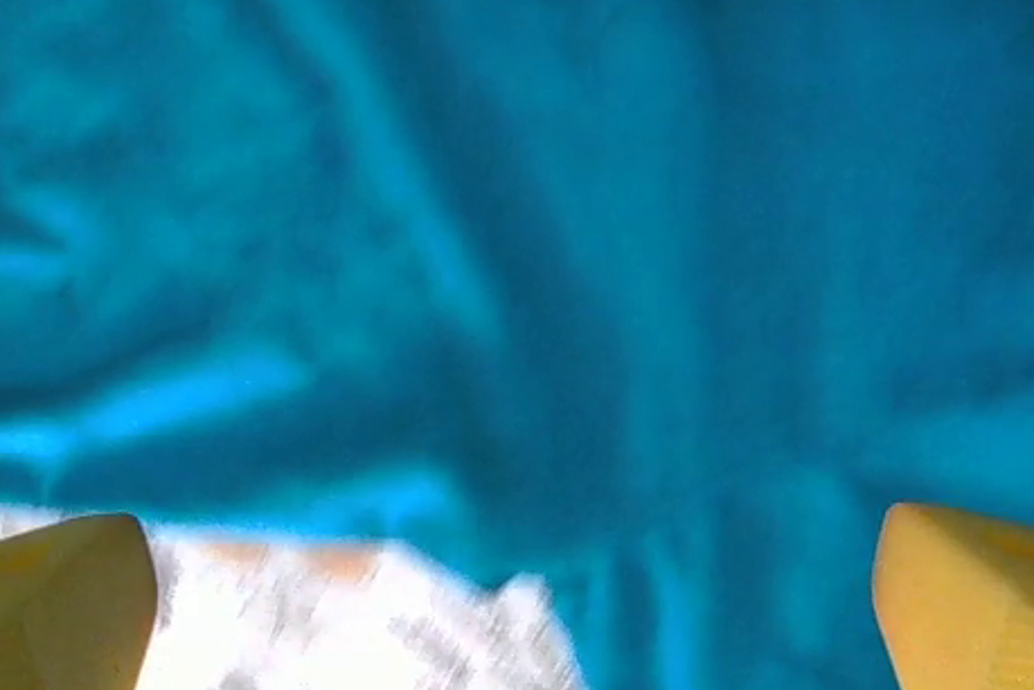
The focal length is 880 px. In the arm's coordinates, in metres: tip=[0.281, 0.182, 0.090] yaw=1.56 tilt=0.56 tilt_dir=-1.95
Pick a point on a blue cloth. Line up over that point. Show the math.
Blue cloth: pixel (604, 134)
Spot straight below the gripper: (723, 324)
Error right in the image ≈ -0.022 m
Error up in the image ≈ 0.034 m
Image right, in the arm's axes = (cos(yaw), sin(yaw)) = (cos(1.56), sin(1.56)) = (0.011, 1.000)
Image up, in the arm's axes = (-sin(yaw), cos(yaw)) = (-1.000, 0.011)
Move = error right * image right + error up * image up = -0.022 * (0.011, 1.000) + 0.034 * (-1.000, 0.011) = (-0.034, -0.022) m
Goal = tip + move = (0.281, 0.182) + (-0.034, -0.022) = (0.247, 0.160) m
Distance to move = sqrt((-0.034)^2 + (-0.022)^2) = 0.040 m
Lined up already (within 0.02 m)? 0.040 >= 0.02, so no
